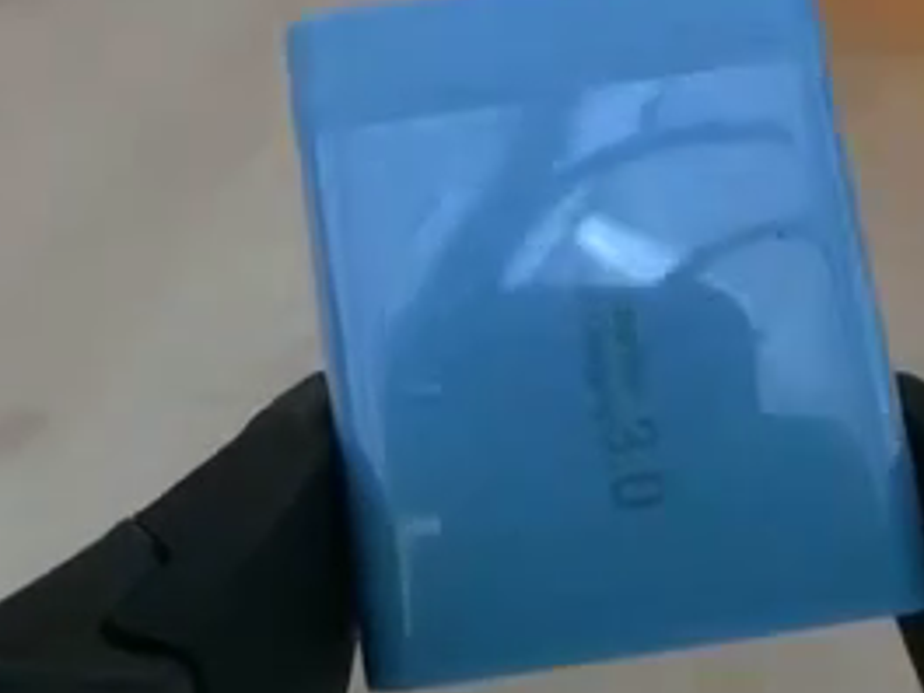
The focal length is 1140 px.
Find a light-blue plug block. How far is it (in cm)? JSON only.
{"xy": [600, 330], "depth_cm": 9.0}
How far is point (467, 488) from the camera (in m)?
0.088
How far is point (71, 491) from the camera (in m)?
0.203
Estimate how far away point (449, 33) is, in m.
0.095
